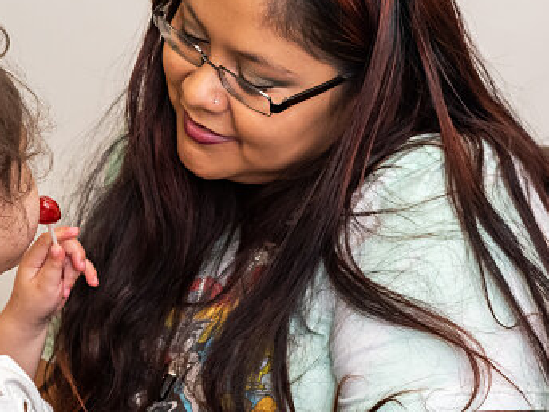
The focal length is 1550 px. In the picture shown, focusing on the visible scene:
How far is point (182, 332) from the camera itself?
5.24 ft

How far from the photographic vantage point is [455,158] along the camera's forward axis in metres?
1.48

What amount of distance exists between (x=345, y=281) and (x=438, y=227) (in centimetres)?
10

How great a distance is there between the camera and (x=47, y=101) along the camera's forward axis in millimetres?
2632

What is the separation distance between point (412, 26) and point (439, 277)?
0.94 ft

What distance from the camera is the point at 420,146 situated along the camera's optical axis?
152 centimetres

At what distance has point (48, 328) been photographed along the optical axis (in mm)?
1729

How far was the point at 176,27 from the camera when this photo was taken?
5.32 feet

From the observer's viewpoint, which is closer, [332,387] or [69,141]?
[332,387]

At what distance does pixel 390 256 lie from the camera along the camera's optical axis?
4.74 feet

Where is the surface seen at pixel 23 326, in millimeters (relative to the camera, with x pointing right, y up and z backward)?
(-263, -126, -1606)

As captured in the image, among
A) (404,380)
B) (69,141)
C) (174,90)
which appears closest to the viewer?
(404,380)

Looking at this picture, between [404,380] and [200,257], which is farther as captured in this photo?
[200,257]

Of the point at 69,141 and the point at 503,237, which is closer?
the point at 503,237

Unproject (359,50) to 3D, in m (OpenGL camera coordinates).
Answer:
(0.08, 0.15, -1.55)

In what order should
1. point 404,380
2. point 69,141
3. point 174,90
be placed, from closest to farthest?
point 404,380, point 174,90, point 69,141

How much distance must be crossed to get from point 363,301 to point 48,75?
135cm

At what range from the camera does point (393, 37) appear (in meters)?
1.54

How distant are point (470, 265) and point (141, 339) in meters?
0.38

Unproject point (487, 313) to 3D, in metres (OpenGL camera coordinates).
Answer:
(0.19, -0.10, -1.40)

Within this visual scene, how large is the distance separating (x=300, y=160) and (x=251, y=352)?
0.24 meters

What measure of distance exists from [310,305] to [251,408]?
0.11 metres

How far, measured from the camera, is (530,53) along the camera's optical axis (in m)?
2.60
